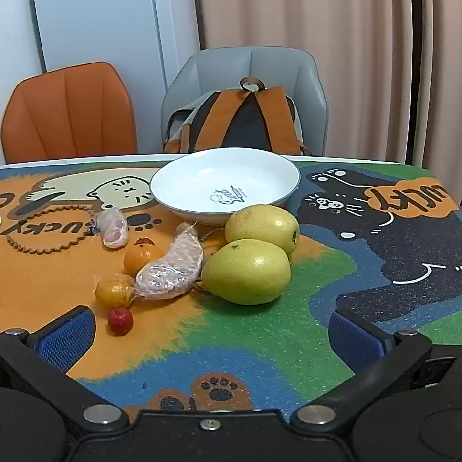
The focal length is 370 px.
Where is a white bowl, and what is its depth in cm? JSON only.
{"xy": [203, 187], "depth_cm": 55.7}
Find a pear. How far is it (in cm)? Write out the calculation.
Pixel: (249, 270)
Edges: (201, 271), (290, 271)
Span in pixels = 290 − 201 = 89 px
True span ≈ 8.4 cm
Distance = focal length × true span ÷ span in pixels = 370 × 8.4 ÷ 89 = 34.9 cm
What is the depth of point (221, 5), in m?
1.46
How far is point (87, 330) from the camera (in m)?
0.12
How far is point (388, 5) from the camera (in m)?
1.25
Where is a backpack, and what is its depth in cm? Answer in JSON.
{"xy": [247, 118], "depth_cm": 90.3}
